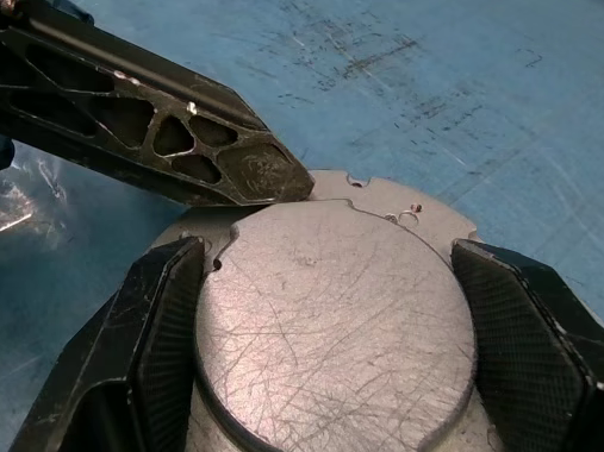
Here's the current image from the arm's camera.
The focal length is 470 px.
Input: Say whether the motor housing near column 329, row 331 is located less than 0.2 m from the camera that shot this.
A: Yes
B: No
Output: A
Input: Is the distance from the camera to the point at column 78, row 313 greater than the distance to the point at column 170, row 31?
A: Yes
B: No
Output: B
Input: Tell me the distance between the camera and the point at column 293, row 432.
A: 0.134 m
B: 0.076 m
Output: B
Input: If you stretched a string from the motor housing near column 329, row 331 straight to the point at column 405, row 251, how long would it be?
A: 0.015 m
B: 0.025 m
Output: B
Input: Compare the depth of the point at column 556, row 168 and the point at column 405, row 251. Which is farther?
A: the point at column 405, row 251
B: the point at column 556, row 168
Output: B
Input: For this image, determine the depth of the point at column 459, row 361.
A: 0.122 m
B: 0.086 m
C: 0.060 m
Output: B
